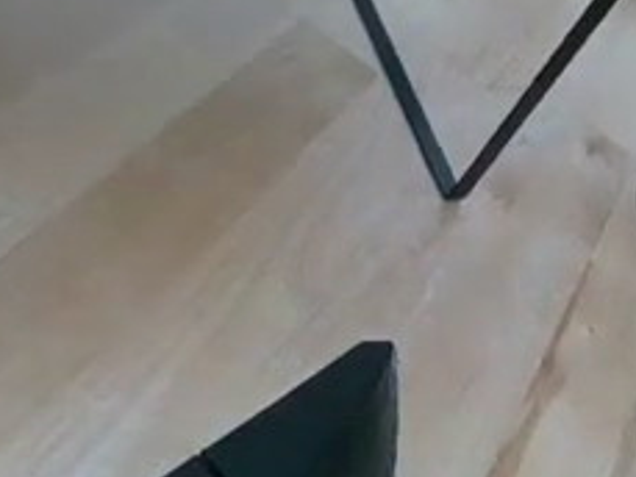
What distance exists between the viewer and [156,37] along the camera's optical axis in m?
0.417

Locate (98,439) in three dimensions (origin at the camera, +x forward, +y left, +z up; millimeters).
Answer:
(304, 68, -64)

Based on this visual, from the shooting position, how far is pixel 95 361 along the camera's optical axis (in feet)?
1.047

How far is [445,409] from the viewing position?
0.355 meters

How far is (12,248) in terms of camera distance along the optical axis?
33.3 cm

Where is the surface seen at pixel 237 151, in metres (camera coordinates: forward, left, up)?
(0.395, 0.032, 0.038)

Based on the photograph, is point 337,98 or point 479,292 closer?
point 479,292

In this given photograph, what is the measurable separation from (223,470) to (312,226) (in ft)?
1.025

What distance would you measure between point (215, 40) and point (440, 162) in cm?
12.0

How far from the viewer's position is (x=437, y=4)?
51.4 cm

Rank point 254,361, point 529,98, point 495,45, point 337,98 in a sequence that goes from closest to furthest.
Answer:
point 254,361 < point 529,98 < point 337,98 < point 495,45

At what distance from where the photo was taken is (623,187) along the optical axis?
480mm

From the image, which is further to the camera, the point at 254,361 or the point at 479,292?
the point at 479,292

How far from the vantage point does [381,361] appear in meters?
0.100

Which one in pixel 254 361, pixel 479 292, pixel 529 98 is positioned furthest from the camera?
pixel 479 292

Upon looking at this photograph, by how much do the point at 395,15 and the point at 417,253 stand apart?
16.1 centimetres

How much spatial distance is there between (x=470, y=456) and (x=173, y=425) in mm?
113

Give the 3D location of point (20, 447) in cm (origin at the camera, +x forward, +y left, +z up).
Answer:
(29.5, 8.8, -6.4)

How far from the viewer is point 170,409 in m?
0.318

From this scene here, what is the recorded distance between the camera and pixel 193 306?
1.129 ft

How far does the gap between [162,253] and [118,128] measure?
0.060 meters

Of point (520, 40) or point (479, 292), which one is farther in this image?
point (520, 40)

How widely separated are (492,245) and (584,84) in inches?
6.48
